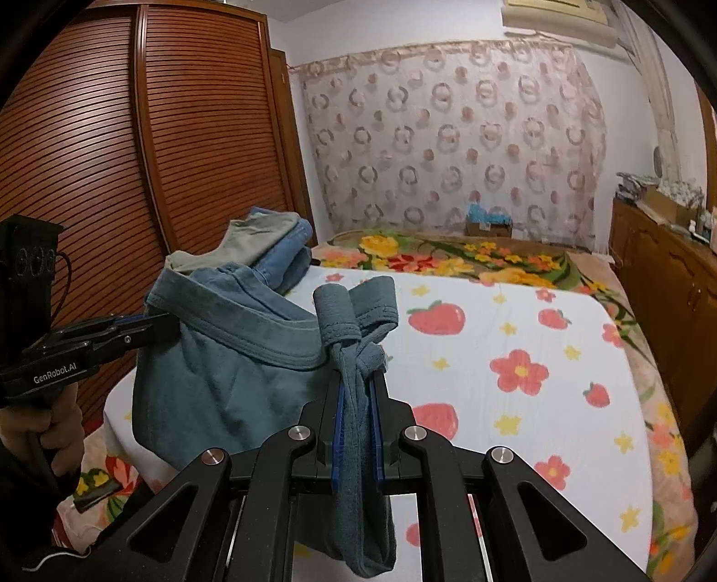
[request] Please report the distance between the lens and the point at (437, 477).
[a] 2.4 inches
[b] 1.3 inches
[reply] a
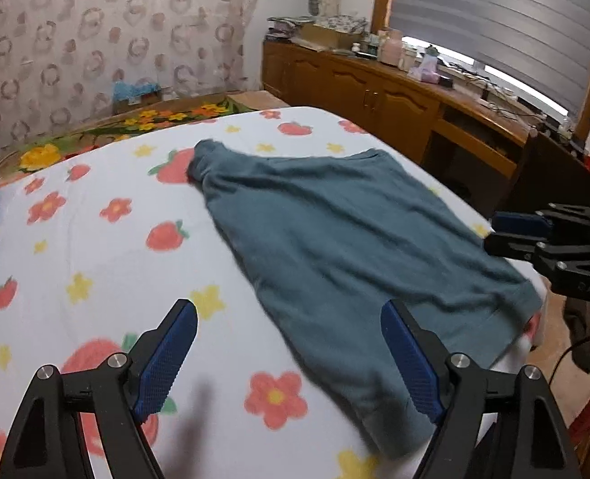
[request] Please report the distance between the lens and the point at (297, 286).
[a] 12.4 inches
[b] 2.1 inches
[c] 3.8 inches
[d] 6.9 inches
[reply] d
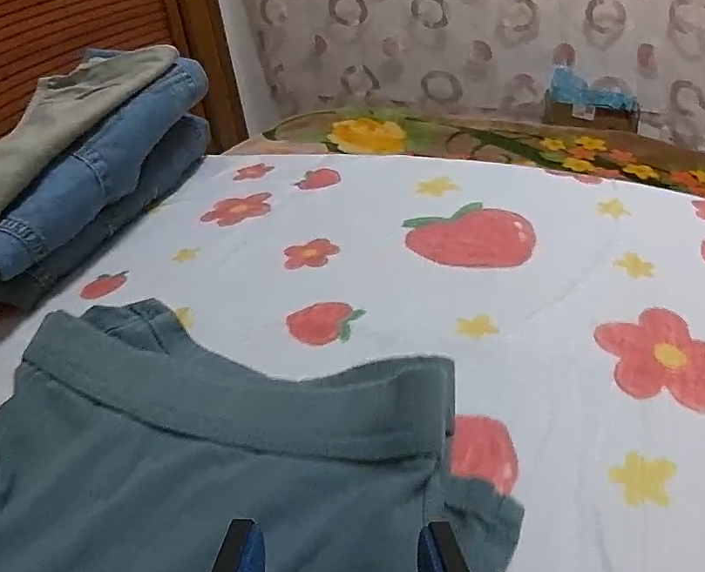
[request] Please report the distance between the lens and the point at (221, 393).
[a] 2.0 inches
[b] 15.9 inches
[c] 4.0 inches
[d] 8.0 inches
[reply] d
